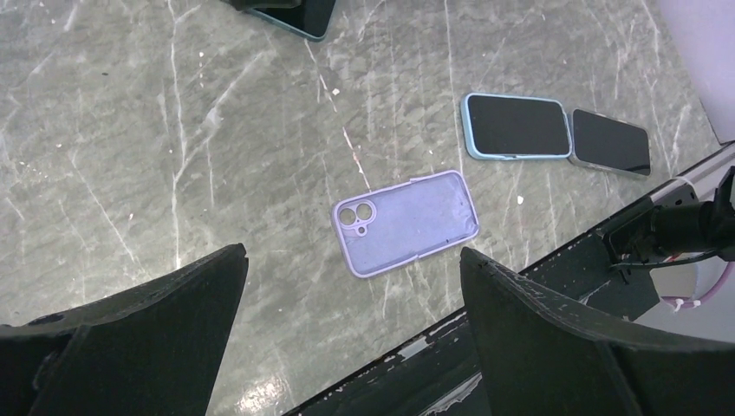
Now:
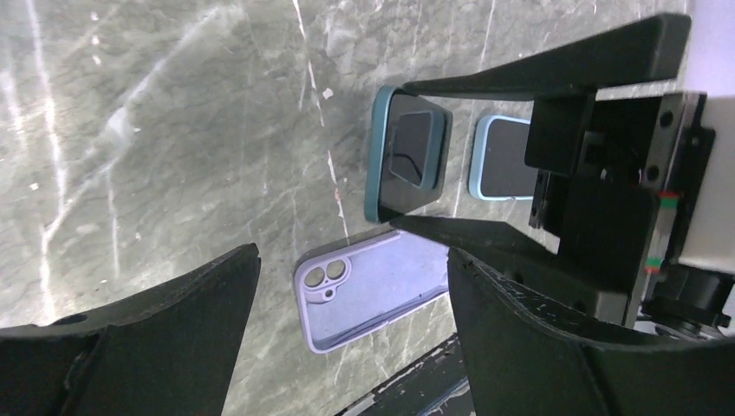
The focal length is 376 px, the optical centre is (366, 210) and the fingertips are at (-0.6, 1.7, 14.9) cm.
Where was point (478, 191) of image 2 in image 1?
[475, 150]
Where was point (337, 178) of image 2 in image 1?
[353, 145]
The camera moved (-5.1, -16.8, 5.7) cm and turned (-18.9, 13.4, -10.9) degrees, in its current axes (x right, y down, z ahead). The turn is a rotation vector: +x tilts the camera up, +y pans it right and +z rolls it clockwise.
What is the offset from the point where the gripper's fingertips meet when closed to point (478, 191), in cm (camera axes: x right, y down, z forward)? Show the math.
Same point in image 1: (475, 150)
Lens distortion: small
Without the rotation = (475, 150) rotated by (18.9, -13.4, 10.9) degrees = (412, 33)
Parallax in y = 33 − 191 = -158 px
Pixels from centre = 33 − 210 = -177 px
Depth = (focal length × move down − pixels from centre × move ahead) ÷ parallax = (376 × (-16.8) − (-177) × 5.7) ÷ (-158) = (-6316.8 − (-1008.9)) ÷ (-158) = -5307.9 ÷ (-158) = 33.6 cm
Right of the camera = (x − centre x) × depth ÷ focal length = (478 − 366) × 33.6 ÷ 376 = 10.0 cm
Down from the camera = (y − centre y) × depth ÷ focal length = (191 − 210) × 33.6 ÷ 376 = -1.7 cm
From the fingertips = (right, down, depth) − fingertips = (10.0, -1.7, 33.6) − (-0.6, 1.7, 14.9) = (10.6, -3.4, 18.7) cm
Between the fingers? no
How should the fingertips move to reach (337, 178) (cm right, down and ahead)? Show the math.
Same point in image 1: (353, 145)
Lens distortion: small
Without the rotation = (353, 145) rotated by (18.9, -13.4, 10.9) degrees = (283, -12)
Parallax in y = -12 − 178 = -190 px
Pixels from centre = -12 − 210 = -222 px
Depth = (focal length × move down − pixels from centre × move ahead) ÷ parallax = (376 × (-16.8) − (-222) × 5.7) ÷ (-190) = (-6316.8 − (-1265.4)) ÷ (-190) = -5051.4 ÷ (-190) = 26.6 cm
Right of the camera = (x − centre x) × depth ÷ focal length = (337 − 366) × 26.6 ÷ 376 = -2.1 cm
Down from the camera = (y − centre y) × depth ÷ focal length = (178 − 210) × 26.6 ÷ 376 = -2.3 cm
From the fingertips = (right, down, depth) − fingertips = (-2.1, -2.3, 26.6) − (-0.6, 1.7, 14.9) = (-1.5, -4.0, 11.7) cm
Between the fingers? no
